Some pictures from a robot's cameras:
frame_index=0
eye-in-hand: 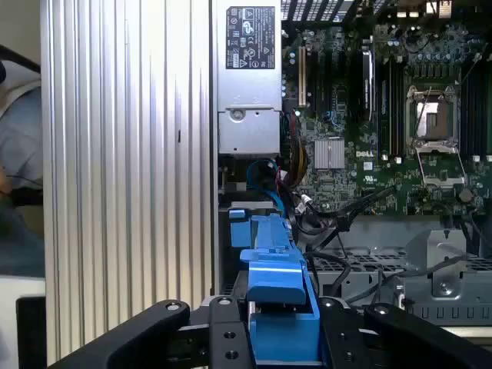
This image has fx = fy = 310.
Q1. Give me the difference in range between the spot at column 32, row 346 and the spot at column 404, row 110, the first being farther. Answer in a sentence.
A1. The additional distance from the camera to the spot at column 32, row 346, beyond the spot at column 404, row 110, is 19.4 centimeters.

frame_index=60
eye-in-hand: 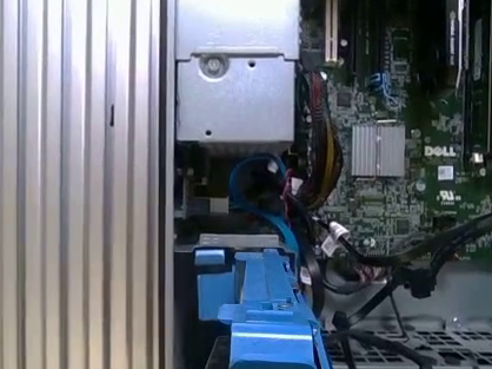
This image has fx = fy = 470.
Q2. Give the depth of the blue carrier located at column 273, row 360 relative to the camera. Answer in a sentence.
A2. From the viewpoint of this photo, the blue carrier located at column 273, row 360 is 10.7 centimeters away.

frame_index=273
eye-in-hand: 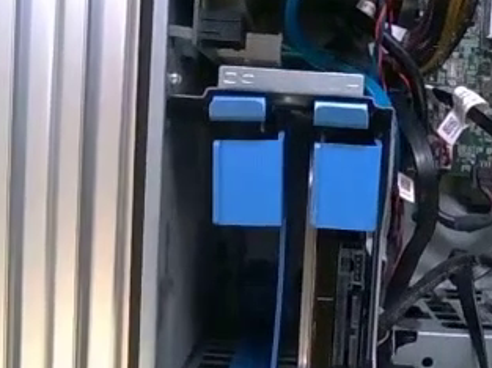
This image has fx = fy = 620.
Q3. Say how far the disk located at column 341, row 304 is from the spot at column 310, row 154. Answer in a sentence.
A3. A straight line from the disk located at column 341, row 304 to the spot at column 310, row 154 would be 4.8 centimeters long.

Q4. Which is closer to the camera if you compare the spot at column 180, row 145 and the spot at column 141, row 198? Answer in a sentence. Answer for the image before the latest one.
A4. Comparing the spot at column 180, row 145 with the spot at column 141, row 198, the nearer to the camera is the spot at column 180, row 145.

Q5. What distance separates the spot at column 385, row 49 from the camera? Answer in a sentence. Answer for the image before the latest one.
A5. The spot at column 385, row 49 appears at a camera distance of 39.5 centimeters.

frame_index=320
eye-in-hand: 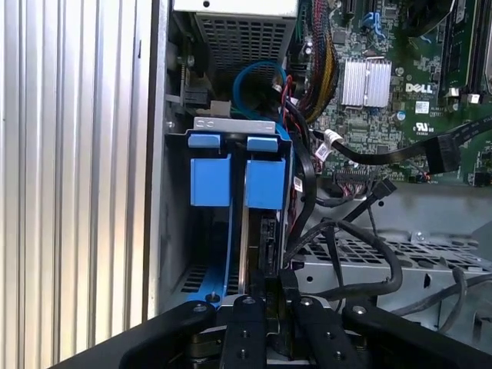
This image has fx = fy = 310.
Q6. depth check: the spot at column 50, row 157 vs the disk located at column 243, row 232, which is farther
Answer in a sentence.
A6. Comparing how far the spot at column 50, row 157 and the disk located at column 243, row 232 are from the camera, the farther is the spot at column 50, row 157.

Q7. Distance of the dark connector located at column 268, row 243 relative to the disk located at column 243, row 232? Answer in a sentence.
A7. Measured point to point, the disk located at column 243, row 232 and the dark connector located at column 268, row 243 are 1.6 centimeters apart.

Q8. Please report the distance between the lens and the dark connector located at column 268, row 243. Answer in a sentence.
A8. From where the picture was taken, the dark connector located at column 268, row 243 is about 17.4 centimeters away.

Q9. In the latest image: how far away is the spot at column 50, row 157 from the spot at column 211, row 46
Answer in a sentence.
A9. The spot at column 50, row 157 lies at a distance from the spot at column 211, row 46 of about 23.4 centimeters.

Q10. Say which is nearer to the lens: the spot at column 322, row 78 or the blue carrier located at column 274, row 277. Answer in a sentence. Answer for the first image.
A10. Checking the spot at column 322, row 78 against the blue carrier located at column 274, row 277, the one with less depth is the blue carrier located at column 274, row 277.

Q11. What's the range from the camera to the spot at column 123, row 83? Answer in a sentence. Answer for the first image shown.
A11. Looking through the camera, the spot at column 123, row 83 is about 47.4 centimeters away.

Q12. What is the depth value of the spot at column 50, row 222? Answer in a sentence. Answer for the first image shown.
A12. The camera sees the spot at column 50, row 222 at a depth of 48.1 centimeters.

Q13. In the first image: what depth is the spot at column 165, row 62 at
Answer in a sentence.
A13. Measured from the camera, the spot at column 165, row 62 is 47.4 centimeters away.

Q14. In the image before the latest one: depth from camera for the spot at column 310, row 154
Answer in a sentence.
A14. In camera coordinates, the spot at column 310, row 154 has a depth of 19.6 centimeters.

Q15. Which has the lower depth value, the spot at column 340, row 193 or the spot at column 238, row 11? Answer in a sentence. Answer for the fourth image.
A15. The nearer to the camera, of the spot at column 340, row 193 and the spot at column 238, row 11, is the spot at column 238, row 11.

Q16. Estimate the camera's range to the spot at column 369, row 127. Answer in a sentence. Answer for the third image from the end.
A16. The distance from the camera to the spot at column 369, row 127 is 39.0 centimeters.

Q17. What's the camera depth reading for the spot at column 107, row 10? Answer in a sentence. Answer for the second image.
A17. From the lens, the spot at column 107, row 10 is about 41.6 centimeters away.

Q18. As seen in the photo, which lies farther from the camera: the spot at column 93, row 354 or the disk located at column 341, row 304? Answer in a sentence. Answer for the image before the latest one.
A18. Of the spot at column 93, row 354 and the disk located at column 341, row 304, the one with the larger depth is the spot at column 93, row 354.

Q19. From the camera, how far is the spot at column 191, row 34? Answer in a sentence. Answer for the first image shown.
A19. The spot at column 191, row 34 appears at a camera distance of 47.3 centimeters.

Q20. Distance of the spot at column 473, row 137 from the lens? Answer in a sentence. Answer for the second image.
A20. The camera's distance to the spot at column 473, row 137 comes out to 38.3 centimeters.

